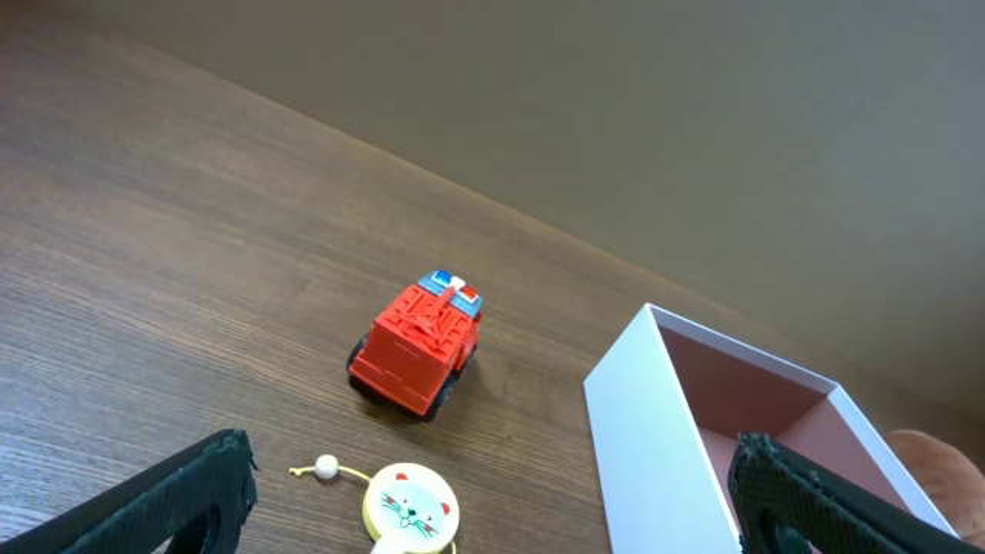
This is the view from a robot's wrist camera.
Q: Distance from the jaw tips to the red toy truck along the approach axis in cm? No need to be exact. Don't use digits.
A: fifteen centimetres
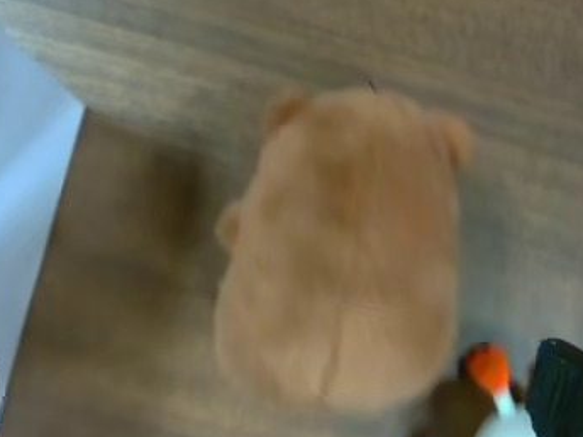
Q: Distance from the jaw tips to the brown plush toy along the approach axis in cm? No need to be exact. Don't use digits.
A: five centimetres
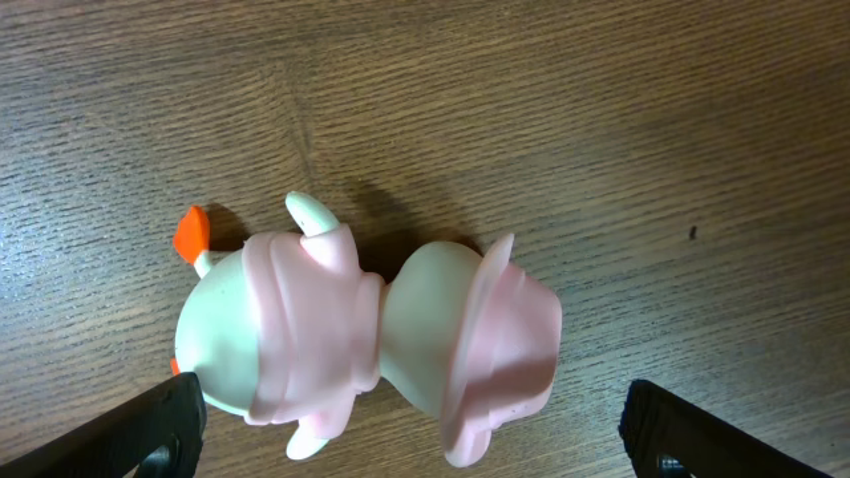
Q: Distance from the jaw tips to the pink-and-white duck toy @ (359, 347) along the approach axis in cm? No need to be exact. Don't use digits.
A: two centimetres
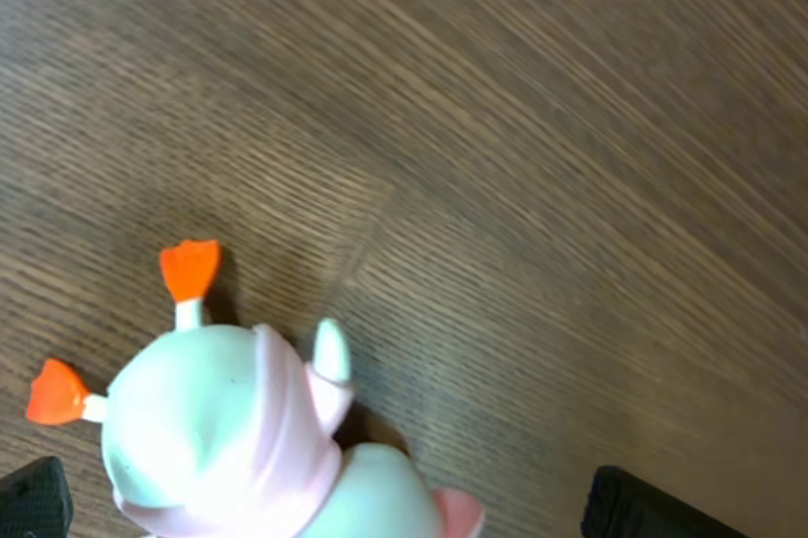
Q: Distance from the jaw tips to the thin orange feet along the approach axis in cm? No need to be exact. Don't use digits.
A: six centimetres
